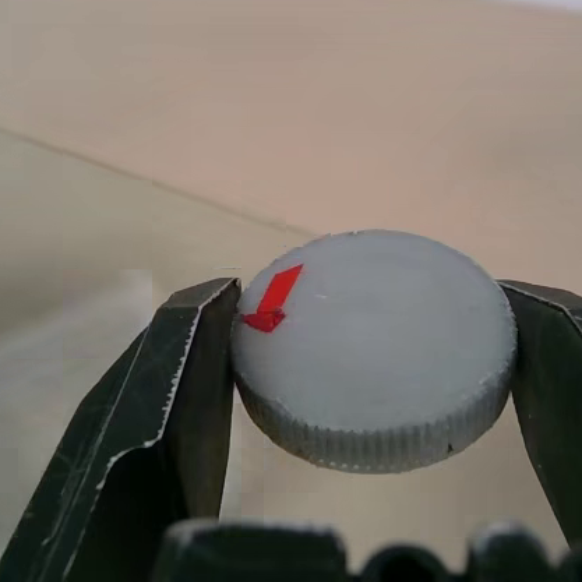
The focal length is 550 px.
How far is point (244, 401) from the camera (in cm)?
8.5
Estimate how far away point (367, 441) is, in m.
0.075
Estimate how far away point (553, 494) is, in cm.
7.7
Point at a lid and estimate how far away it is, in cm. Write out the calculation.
Pixel: (373, 345)
Edges: (232, 352), (515, 352)
Size in pixels = 515 - 232 = 283 px
True size ~ 4.4 cm
Depth = focal length * true size / size in pixels = 550 * 4.4 / 283 = 8.6 cm
